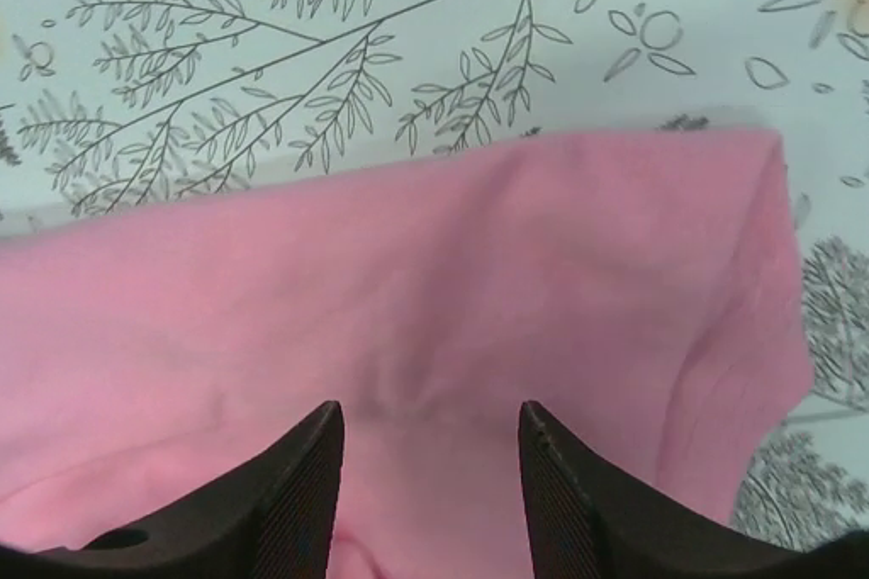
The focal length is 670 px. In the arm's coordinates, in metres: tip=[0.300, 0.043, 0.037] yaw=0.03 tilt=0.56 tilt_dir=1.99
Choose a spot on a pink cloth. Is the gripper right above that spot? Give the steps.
Pink cloth: pixel (89, 367)
Going straight down, the gripper lands at: (454, 368)
Offset right in the image ≈ -0.109 m
Offset up in the image ≈ -0.009 m
Image right, in the arm's axes = (cos(yaw), sin(yaw)) = (cos(0.03), sin(0.03)) = (1.000, 0.030)
Image up, in the arm's axes = (-sin(yaw), cos(yaw)) = (-0.030, 1.000)
Move = offset right × image right + offset up × image up = -0.109 × (1.000, 0.030) + (-0.009) × (-0.030, 1.000) = (-0.109, -0.012) m
Target = tip + move = (0.300, 0.043) + (-0.109, -0.012) = (0.191, 0.031) m
Length of the move = √((-0.109)² + (-0.012)²) = 0.110 m
Lined up (within 0.02 m)? 0.110 ≥ 0.02, so no
